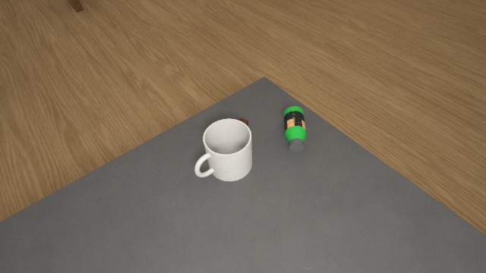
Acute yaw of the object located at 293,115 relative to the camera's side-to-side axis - 87°
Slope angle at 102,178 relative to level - 0°
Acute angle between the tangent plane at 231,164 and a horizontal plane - 90°
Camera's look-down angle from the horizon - 50°
